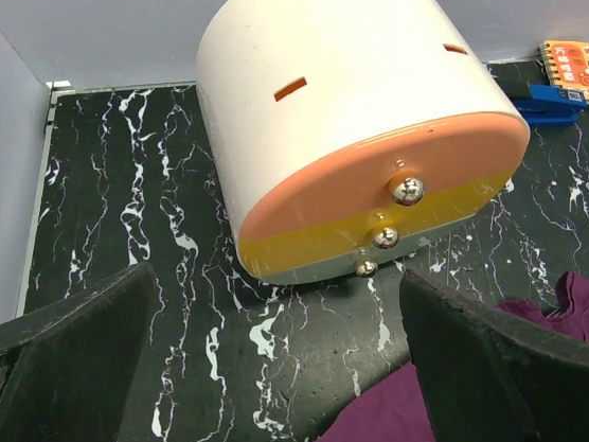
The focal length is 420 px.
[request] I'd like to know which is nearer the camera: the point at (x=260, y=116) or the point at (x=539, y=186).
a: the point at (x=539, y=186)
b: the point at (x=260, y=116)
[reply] b: the point at (x=260, y=116)
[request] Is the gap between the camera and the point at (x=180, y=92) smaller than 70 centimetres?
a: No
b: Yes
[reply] b: Yes
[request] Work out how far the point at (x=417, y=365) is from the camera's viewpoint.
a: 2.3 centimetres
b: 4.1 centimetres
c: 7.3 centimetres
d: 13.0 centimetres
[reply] d: 13.0 centimetres
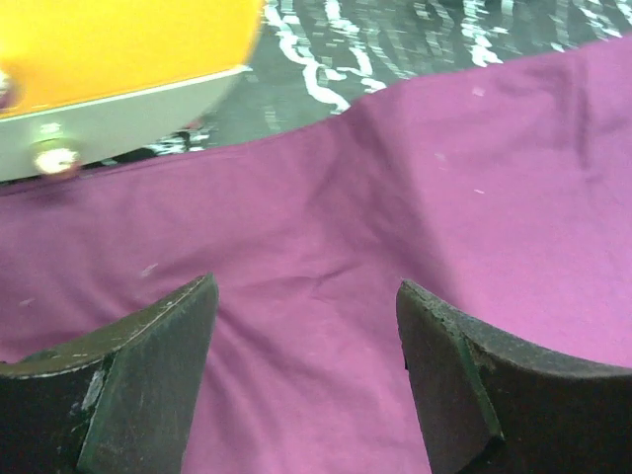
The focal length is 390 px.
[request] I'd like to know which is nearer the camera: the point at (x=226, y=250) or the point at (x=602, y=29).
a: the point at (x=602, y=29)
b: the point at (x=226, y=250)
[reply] b: the point at (x=226, y=250)
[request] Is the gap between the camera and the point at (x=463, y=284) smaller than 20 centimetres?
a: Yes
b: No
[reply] b: No
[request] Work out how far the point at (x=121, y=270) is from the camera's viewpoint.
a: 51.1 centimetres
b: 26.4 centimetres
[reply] b: 26.4 centimetres
